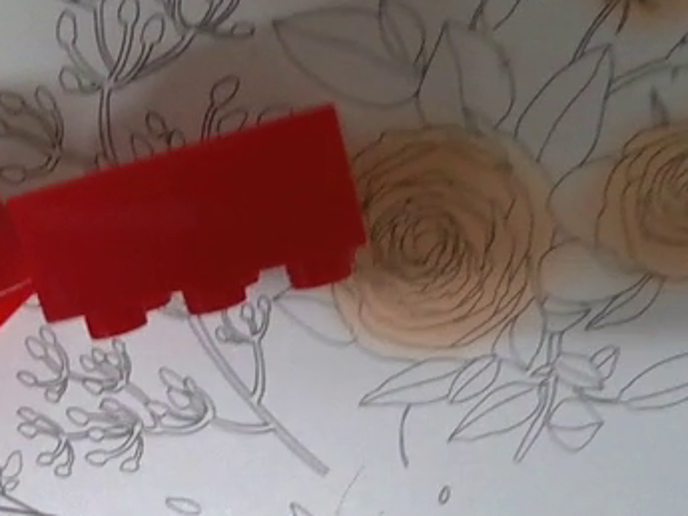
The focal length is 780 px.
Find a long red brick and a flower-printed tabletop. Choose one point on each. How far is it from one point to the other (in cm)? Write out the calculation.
Long red brick: at (190, 248), depth ≈ 10.8 cm
Flower-printed tabletop: at (551, 375), depth ≈ 13.7 cm
Offset in the image plane ≈ 6.5 cm
Depth offset = 13.7 - 10.8 = 2.9 cm
Distance = √(offset in the image plane² + depth offset²) = √(6.5² + 2.9²) = 7.1 cm
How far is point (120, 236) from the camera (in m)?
0.109
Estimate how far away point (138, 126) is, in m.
0.136
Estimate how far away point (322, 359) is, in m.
0.142
